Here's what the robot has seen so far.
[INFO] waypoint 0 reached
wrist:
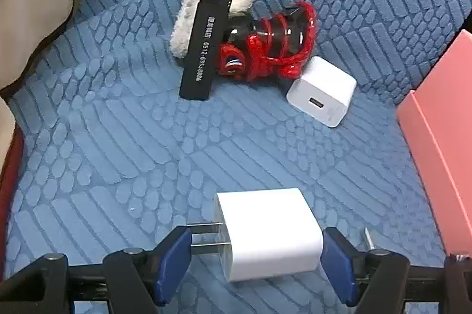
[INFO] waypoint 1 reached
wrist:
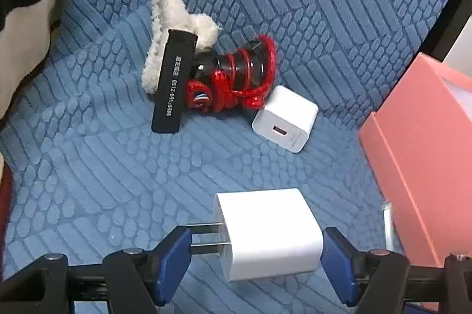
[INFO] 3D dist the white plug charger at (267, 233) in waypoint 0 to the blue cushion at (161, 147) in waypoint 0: 11.4 centimeters
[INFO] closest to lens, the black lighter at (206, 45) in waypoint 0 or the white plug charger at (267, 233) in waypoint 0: The white plug charger
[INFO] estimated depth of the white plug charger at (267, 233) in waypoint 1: 15.0 centimeters
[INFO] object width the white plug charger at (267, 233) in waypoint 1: 4.0 centimeters
